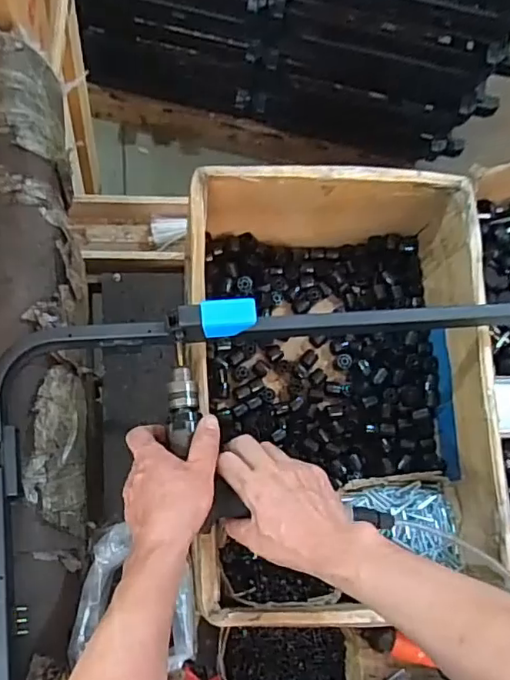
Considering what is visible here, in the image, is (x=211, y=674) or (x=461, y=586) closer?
(x=461, y=586)

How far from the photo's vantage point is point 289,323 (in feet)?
2.73

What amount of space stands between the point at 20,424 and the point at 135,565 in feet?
0.71

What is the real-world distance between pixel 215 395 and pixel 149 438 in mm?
243

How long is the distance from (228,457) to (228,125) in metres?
1.37

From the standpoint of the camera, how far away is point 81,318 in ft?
2.11

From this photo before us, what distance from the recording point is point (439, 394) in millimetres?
782

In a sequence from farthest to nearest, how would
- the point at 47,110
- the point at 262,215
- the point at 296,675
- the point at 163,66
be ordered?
the point at 163,66, the point at 262,215, the point at 47,110, the point at 296,675

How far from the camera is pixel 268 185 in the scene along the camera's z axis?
747 mm

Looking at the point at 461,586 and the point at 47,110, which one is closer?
the point at 461,586

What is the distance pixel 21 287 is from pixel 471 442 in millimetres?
544

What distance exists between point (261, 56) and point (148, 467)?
120.5 cm

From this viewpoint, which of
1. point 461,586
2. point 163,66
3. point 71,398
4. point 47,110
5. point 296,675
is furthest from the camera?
point 163,66

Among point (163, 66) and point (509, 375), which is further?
point (163, 66)

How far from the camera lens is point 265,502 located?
496 millimetres

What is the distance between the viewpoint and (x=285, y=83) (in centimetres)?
159.1

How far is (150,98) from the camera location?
1.70 meters

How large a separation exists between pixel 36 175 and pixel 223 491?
419 millimetres

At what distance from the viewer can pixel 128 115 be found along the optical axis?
1.71m

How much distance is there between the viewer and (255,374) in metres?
0.81

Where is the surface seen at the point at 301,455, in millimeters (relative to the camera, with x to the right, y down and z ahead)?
(59, 162, 753)

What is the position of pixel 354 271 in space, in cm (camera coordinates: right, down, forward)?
(13.6, -8.4, 87.2)

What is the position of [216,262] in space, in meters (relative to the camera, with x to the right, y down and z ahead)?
(-0.058, -0.095, 0.822)
